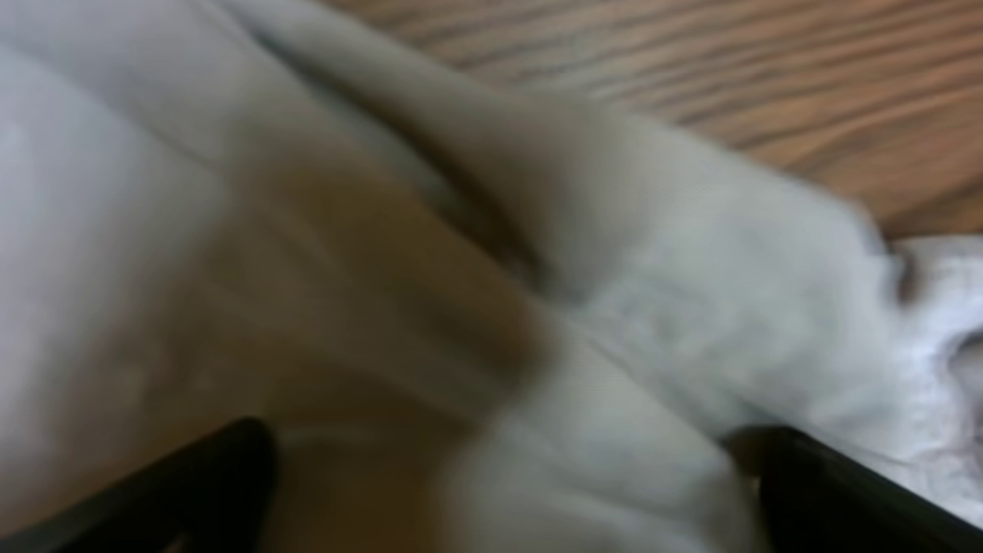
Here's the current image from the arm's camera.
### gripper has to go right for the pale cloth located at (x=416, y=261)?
no

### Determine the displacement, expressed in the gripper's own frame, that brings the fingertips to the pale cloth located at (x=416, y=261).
0.019 m left, then 0.030 m up, then 0.017 m forward

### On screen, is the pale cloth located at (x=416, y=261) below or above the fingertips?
above

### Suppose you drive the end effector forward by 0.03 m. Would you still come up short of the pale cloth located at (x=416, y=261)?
no

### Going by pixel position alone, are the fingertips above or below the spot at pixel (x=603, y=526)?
above

